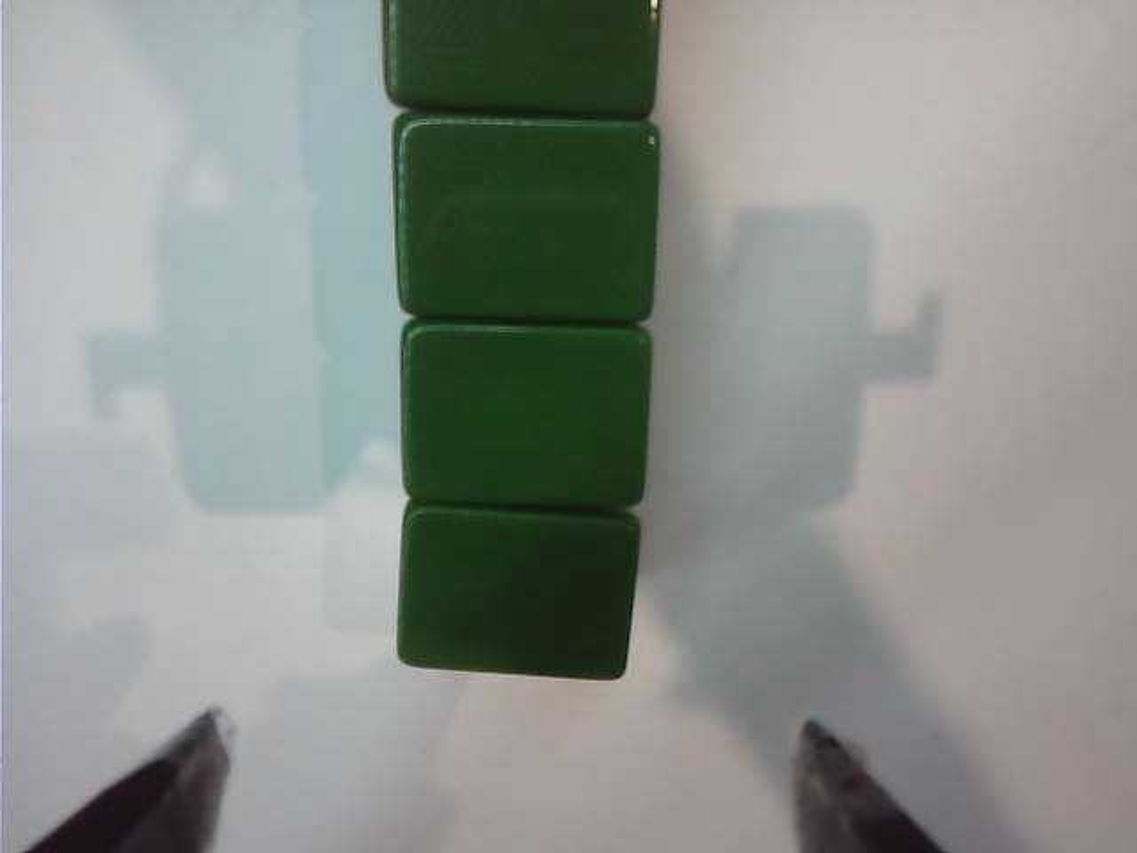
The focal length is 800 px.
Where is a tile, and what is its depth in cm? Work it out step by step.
Location: (507, 590)
Edges: (400, 585), (632, 597)
Size in the image = √((632 − 400)² + (597 − 585)²) = 232 px
True size ≈ 4.3 cm
Depth = focal length × true size / size in the image = 800 × 4.3 / 232 = 14.8 cm
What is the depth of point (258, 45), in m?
0.168
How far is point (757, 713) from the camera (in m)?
0.204
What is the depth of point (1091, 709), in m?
0.206
